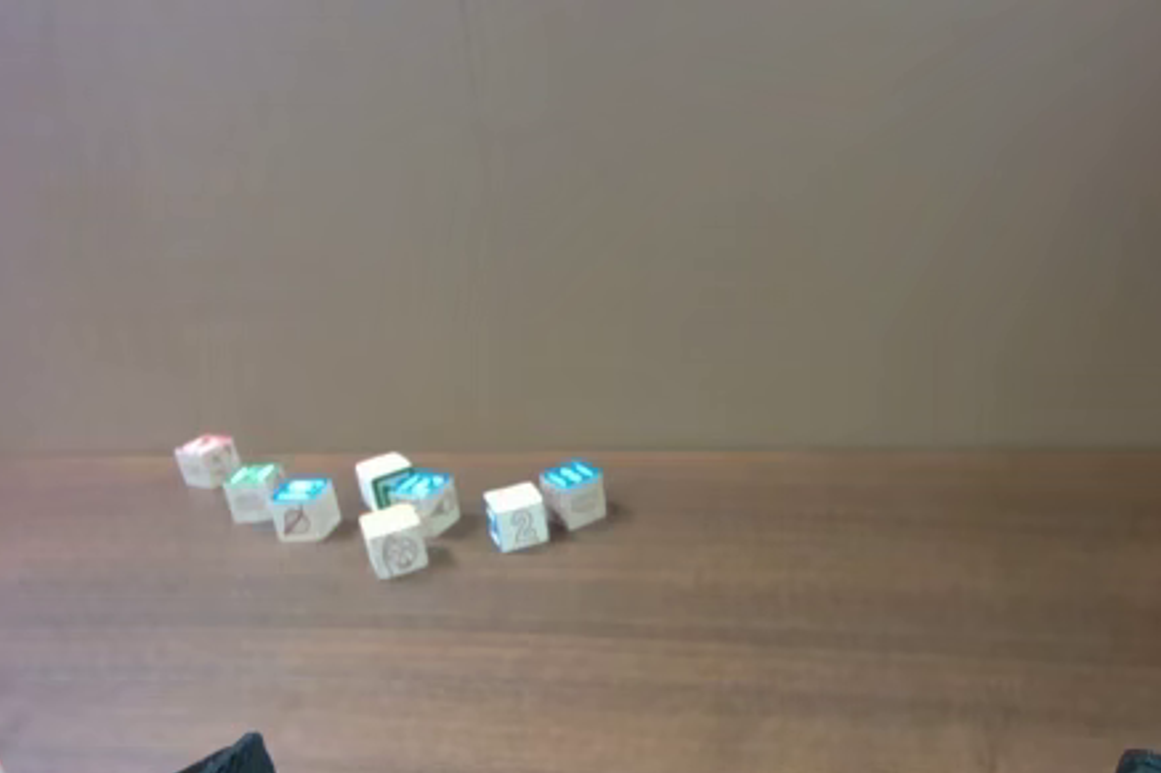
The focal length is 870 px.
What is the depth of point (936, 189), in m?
0.544
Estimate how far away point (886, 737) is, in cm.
36.0
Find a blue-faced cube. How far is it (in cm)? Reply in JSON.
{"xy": [572, 482], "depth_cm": 53.6}
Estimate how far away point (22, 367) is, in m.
0.688
